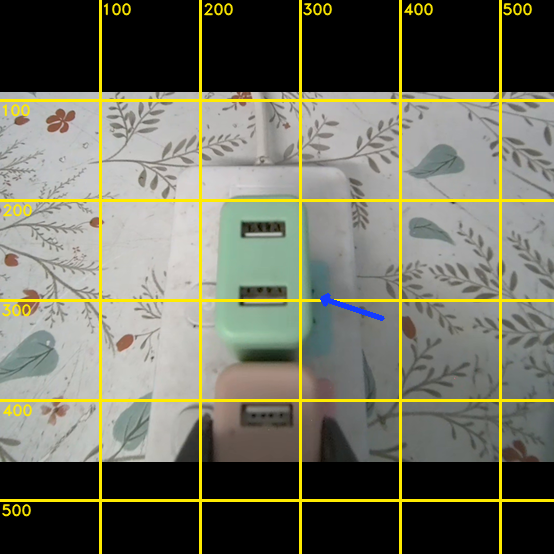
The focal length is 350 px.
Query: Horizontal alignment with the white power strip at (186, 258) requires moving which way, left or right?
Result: left
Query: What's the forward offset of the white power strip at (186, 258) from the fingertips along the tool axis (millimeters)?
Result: 64 millimetres
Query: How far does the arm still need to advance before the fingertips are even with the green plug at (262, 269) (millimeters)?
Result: 19 millimetres
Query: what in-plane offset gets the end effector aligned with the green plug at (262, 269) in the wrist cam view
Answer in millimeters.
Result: 0 millimetres to the left, then 38 millimetres up
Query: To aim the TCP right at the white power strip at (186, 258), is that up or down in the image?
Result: up
